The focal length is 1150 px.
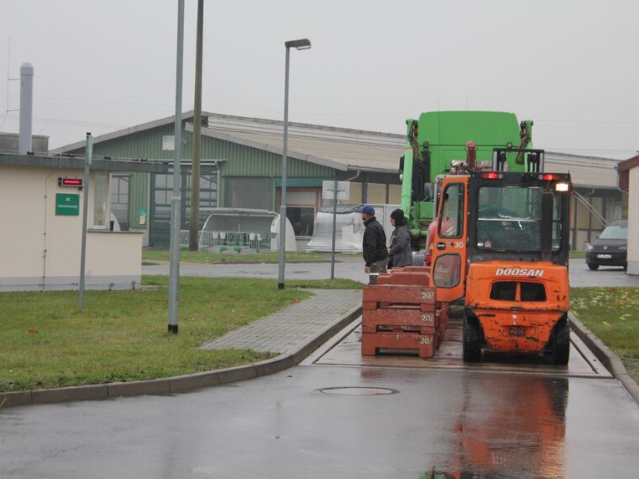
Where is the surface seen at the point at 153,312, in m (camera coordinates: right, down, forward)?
(-2.88, 1.26, 19.94)

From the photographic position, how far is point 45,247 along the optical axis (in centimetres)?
2436

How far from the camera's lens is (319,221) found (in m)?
54.7

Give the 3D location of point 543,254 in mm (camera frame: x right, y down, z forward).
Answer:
(3012, 203, 15539)

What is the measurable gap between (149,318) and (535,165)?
662 centimetres

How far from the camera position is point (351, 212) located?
178 ft

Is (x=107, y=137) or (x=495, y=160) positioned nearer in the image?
(x=495, y=160)

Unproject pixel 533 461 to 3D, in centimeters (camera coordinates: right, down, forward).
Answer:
(161, 167, 867)

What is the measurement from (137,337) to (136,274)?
32.6 feet

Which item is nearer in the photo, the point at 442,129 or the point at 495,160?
the point at 495,160

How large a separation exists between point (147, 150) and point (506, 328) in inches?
2032

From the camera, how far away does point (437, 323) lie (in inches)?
653

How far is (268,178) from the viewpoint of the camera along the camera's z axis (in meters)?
60.7

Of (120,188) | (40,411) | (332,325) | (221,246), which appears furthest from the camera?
(120,188)

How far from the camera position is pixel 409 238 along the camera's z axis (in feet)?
74.7

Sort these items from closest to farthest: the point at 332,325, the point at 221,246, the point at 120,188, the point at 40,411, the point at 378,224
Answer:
the point at 40,411, the point at 332,325, the point at 378,224, the point at 221,246, the point at 120,188

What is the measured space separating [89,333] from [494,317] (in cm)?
569

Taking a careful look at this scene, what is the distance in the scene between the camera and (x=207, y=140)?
2462 inches

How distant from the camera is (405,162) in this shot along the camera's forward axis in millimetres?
25270

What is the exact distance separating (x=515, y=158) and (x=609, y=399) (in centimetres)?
1183

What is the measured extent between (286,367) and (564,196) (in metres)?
4.55

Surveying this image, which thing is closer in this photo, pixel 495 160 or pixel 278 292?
pixel 495 160

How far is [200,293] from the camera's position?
24741mm
